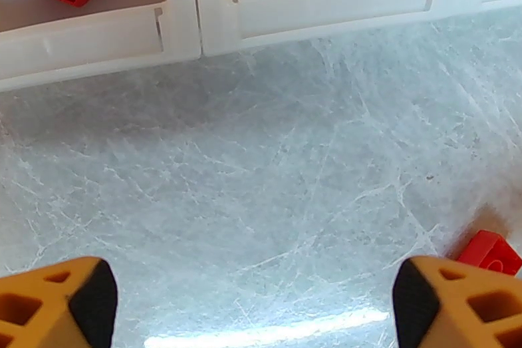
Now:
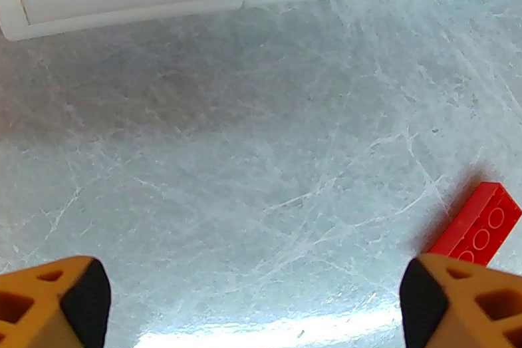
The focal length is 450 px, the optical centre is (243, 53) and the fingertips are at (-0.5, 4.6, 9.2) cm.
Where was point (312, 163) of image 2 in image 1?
[289, 221]
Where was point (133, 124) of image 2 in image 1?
[92, 183]
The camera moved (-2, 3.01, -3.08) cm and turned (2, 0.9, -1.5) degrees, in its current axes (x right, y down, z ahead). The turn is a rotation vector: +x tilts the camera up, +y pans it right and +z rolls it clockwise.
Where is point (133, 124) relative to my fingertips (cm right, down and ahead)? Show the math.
In image 1: (92, 183)
Lens distortion: too large to triangulate
Estimated depth ~ 22.6 cm
Right of the camera ~ -5.7 cm
Down from the camera ~ 3.7 cm
Offset = (right, down, depth) - fingertips = (-5.7, 3.7, 22.6) - (-0.5, 4.6, 9.2) = (-5.2, -0.9, 13.4) cm
Would closing now pinch that exact spot? no
